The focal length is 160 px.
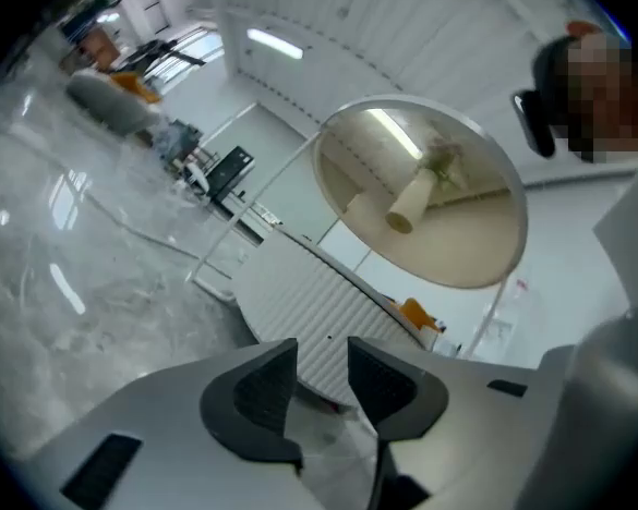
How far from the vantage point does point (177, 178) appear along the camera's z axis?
128.0 centimetres

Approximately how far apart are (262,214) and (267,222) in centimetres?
23.9

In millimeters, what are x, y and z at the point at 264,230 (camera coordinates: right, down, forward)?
(-1072, -484, 3130)

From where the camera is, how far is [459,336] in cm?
114.3

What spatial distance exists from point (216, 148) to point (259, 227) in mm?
2072

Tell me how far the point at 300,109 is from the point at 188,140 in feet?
8.072

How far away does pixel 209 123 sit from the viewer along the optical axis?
2709 mm

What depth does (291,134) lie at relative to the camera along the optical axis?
128.43 inches

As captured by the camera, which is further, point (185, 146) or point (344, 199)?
point (185, 146)

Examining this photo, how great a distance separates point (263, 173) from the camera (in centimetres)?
322.7

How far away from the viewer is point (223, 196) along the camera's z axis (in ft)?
8.653

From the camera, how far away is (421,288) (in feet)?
6.260

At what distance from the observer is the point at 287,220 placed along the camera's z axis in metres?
3.451

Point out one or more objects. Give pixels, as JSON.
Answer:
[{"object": "ribbed wall", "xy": [298, 302]}]

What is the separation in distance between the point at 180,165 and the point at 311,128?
285.7 centimetres

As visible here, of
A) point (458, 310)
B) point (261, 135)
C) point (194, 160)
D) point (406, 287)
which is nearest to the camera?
point (458, 310)

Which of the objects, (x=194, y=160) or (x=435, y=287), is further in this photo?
(x=194, y=160)

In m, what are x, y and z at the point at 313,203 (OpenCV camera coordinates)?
(-0.122, -1.151, 3.550)
